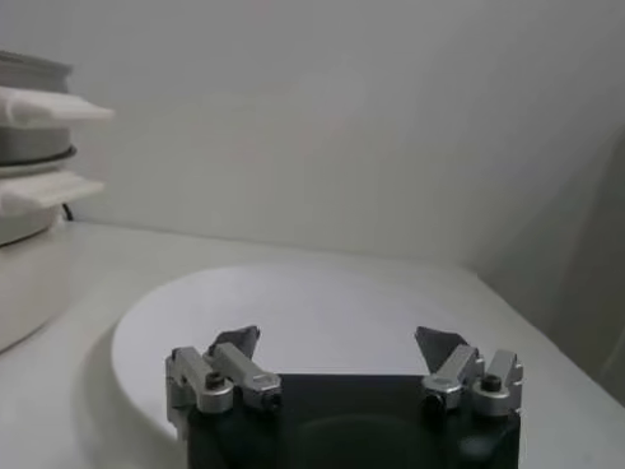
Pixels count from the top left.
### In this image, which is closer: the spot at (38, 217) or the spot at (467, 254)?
spot at (38, 217)

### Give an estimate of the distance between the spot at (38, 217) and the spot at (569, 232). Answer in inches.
29.0

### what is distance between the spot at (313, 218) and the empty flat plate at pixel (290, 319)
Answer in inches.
9.9

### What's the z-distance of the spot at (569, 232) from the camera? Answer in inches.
26.9

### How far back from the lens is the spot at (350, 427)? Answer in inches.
5.2

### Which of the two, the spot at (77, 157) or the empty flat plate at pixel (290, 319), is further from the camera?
spot at (77, 157)

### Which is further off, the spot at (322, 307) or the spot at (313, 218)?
spot at (313, 218)

